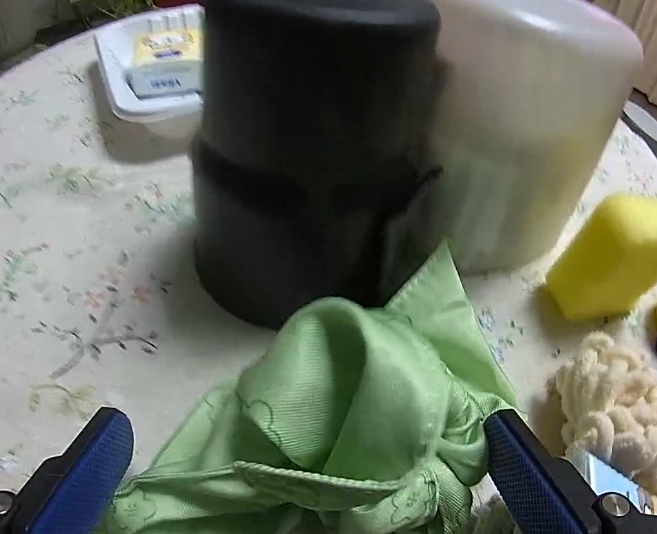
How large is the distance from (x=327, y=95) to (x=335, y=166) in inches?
0.84

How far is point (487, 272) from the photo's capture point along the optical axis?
195mm

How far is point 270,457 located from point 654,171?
1.366 feet

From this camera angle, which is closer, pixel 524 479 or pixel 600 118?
pixel 524 479

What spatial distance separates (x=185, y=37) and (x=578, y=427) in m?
0.337

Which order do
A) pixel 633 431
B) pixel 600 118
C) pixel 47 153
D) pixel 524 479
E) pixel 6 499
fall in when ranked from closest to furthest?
pixel 6 499, pixel 524 479, pixel 633 431, pixel 600 118, pixel 47 153

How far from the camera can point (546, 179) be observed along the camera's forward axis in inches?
6.03

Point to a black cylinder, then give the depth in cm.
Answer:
(309, 149), 11.0 cm

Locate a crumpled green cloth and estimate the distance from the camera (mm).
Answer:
(342,424), 102 mm

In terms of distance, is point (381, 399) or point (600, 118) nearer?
point (381, 399)

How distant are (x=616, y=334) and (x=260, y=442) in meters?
0.185

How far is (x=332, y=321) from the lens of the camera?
10.6cm

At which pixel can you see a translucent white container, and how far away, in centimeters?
(514, 108), 12.4 centimeters

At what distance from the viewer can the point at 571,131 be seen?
13.7 cm

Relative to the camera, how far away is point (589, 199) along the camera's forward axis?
0.837ft

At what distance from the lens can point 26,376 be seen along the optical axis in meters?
0.129

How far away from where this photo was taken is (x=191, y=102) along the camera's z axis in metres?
0.200

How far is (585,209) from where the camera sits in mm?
245

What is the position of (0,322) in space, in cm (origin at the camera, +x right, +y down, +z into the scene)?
(-13.9, 2.1, 14.0)

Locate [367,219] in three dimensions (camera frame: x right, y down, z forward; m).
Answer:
(0.011, -0.014, 0.126)
